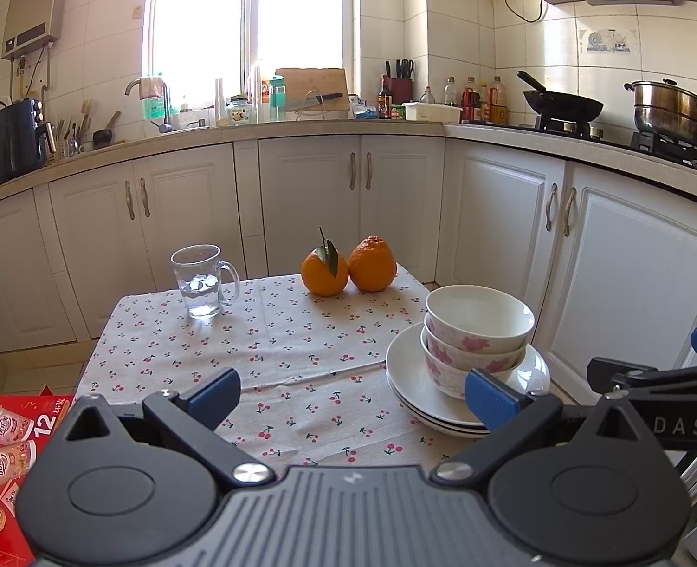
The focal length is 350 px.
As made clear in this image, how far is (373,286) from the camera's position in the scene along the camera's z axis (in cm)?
58.3

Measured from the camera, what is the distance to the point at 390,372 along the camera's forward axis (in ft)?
1.14

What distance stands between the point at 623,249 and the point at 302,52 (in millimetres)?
1677

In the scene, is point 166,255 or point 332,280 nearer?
point 332,280

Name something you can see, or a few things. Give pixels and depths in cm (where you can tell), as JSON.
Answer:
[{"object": "cherry-print tablecloth", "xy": [283, 340], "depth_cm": 46.6}, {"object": "red box", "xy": [14, 442]}]

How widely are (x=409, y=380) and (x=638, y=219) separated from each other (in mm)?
722

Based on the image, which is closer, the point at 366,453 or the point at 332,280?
the point at 366,453

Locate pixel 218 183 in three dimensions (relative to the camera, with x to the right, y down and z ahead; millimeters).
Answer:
(-459, -353, 1129)

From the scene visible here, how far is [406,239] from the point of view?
58.20 inches

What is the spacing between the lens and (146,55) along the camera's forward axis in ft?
3.91

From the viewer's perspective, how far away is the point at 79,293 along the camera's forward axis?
1.08 metres

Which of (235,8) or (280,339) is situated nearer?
(280,339)

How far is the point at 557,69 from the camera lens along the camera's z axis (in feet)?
3.69

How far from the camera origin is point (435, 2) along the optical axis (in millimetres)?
1248

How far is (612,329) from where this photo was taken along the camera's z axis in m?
0.73

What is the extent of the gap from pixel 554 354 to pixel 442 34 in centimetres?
152.0

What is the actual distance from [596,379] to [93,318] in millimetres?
1555

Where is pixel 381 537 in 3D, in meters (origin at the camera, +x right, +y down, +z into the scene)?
(0.005, 0.037, 0.040)
